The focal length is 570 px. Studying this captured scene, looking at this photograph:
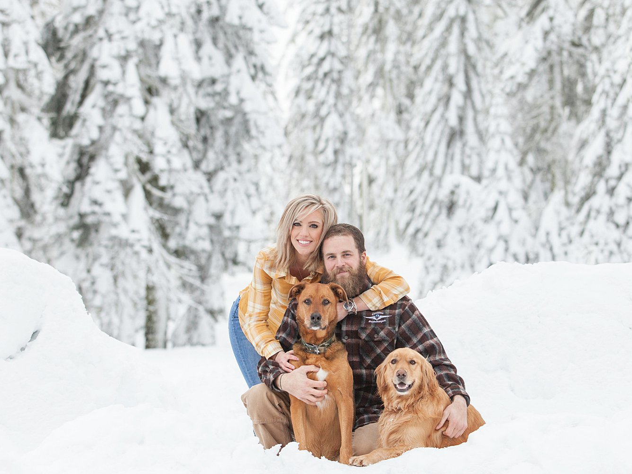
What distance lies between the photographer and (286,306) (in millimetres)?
3857

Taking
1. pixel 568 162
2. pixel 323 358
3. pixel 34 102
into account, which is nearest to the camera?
pixel 323 358

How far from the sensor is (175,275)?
11380mm

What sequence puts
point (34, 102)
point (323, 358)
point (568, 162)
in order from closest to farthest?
1. point (323, 358)
2. point (34, 102)
3. point (568, 162)

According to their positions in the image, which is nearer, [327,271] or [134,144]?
[327,271]

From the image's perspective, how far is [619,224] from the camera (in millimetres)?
10957

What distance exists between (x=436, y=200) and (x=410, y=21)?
1126 cm

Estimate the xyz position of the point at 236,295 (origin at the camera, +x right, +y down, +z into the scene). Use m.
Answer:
(-3.26, 2.40, 23.58)

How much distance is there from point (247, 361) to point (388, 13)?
19.9 meters

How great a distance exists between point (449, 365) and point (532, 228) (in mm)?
10050

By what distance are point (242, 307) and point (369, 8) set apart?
64.7ft

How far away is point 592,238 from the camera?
11159 millimetres

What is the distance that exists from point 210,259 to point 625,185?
8.44 meters

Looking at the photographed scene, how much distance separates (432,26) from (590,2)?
4.09 meters

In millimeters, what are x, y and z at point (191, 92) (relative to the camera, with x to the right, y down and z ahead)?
(-2485, -2887, 11423)

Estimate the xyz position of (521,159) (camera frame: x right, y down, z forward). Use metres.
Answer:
(5.54, -2.10, 15.28)

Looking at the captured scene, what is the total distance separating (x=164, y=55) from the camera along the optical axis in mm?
10497

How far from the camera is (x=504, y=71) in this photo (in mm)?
14864

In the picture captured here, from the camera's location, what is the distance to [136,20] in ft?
34.0

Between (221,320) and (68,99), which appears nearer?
(68,99)

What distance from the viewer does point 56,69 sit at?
38.6 feet

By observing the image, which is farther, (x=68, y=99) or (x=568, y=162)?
(x=568, y=162)

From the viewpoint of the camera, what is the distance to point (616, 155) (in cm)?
1071
